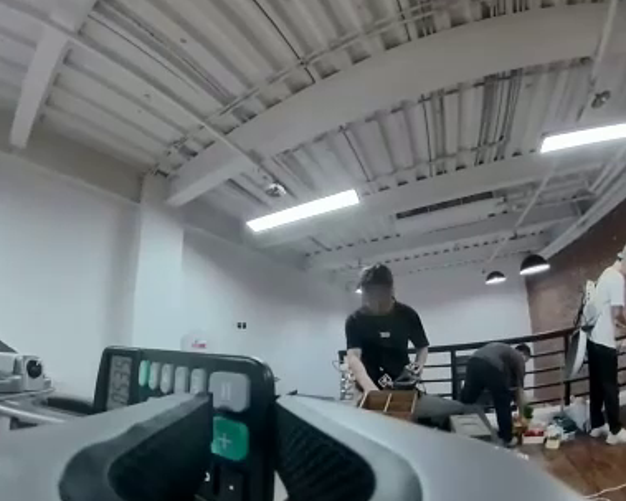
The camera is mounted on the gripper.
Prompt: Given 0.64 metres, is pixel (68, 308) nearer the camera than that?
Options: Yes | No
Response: No

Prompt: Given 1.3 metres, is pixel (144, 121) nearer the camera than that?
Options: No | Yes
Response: No

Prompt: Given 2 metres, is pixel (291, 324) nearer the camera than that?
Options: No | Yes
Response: No

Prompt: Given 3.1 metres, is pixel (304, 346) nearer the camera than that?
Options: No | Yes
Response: No

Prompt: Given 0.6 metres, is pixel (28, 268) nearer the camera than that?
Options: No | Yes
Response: No

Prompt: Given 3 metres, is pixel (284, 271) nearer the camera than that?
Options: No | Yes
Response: No

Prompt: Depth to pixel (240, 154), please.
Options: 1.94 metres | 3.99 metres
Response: 1.94 metres

